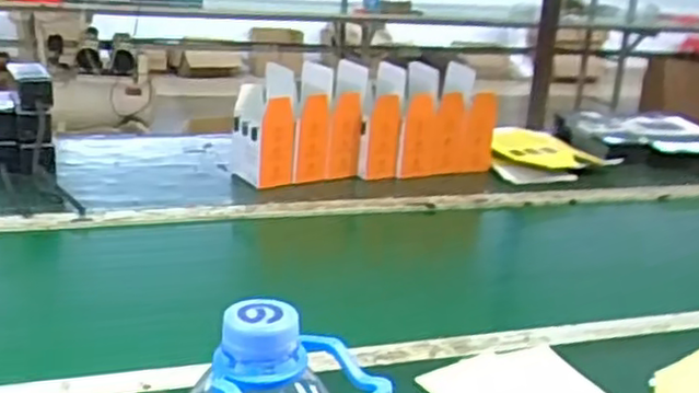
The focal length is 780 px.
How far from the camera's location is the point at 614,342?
809mm

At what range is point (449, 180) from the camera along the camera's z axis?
1.46 m

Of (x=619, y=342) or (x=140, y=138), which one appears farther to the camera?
(x=140, y=138)

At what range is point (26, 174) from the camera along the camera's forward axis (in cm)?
121.3

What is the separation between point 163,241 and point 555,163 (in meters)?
0.70

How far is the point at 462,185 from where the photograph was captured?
1.45 metres

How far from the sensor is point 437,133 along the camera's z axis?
4.585ft

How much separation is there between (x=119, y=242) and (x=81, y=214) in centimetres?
27.8

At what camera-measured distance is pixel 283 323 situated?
0.32m

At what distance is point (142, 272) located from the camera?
54.39 inches

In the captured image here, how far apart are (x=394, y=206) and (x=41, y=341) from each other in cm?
66.6

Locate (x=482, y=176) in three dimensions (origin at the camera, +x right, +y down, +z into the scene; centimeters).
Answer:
(24.6, -3.6, 144.5)

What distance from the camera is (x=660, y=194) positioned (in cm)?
132.0

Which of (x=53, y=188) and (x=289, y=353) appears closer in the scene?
(x=289, y=353)

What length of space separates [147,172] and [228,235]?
178mm

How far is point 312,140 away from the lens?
1.30 metres

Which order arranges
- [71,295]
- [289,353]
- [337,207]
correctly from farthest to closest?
[71,295]
[337,207]
[289,353]

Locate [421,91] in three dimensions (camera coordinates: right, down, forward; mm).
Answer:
(121, -176, 1311)

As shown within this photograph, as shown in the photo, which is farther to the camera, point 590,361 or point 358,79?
point 358,79

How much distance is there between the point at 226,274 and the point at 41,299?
1.068 feet

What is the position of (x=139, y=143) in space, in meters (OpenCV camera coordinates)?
(-0.393, -0.098, 1.457)

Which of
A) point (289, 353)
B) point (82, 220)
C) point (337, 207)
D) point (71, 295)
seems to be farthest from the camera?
point (71, 295)

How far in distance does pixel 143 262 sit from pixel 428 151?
0.54 m
